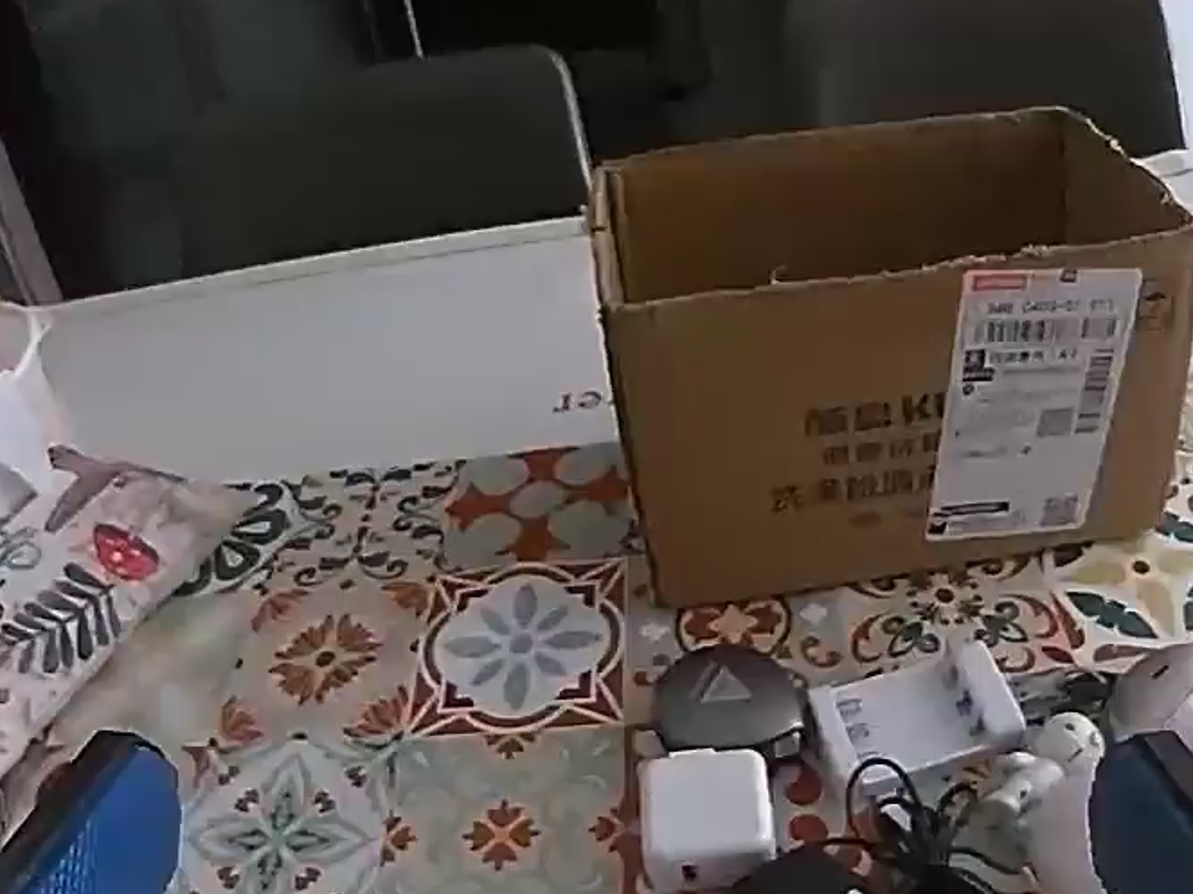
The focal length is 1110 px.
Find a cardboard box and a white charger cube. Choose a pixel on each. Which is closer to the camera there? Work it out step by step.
Cardboard box: pixel (821, 434), depth ~ 43.2 cm
White charger cube: pixel (700, 799), depth ~ 37.2 cm
Depths: 37.2 < 43.2
Closer to the camera: white charger cube
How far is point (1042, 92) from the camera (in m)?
0.947
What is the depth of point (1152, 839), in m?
0.095
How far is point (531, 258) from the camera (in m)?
0.804
